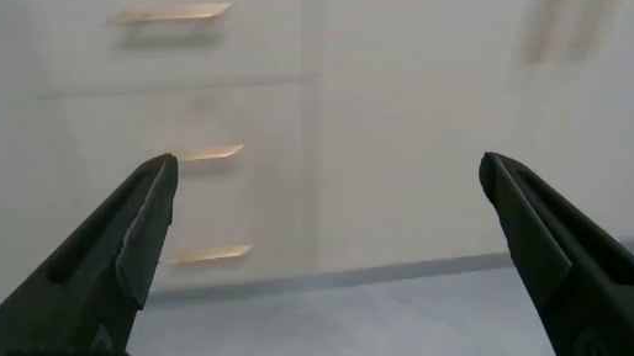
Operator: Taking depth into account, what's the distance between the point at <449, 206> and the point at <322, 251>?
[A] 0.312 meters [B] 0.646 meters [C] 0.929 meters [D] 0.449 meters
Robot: [A]
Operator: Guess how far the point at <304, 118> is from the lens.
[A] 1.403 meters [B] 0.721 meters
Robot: [B]
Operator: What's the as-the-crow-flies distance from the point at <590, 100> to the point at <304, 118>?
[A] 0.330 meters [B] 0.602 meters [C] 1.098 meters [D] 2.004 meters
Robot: [B]
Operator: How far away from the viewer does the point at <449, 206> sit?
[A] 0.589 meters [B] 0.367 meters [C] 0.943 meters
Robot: [C]
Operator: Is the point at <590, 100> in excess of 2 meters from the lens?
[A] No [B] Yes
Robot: [A]
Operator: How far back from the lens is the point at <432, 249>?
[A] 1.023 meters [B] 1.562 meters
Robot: [A]
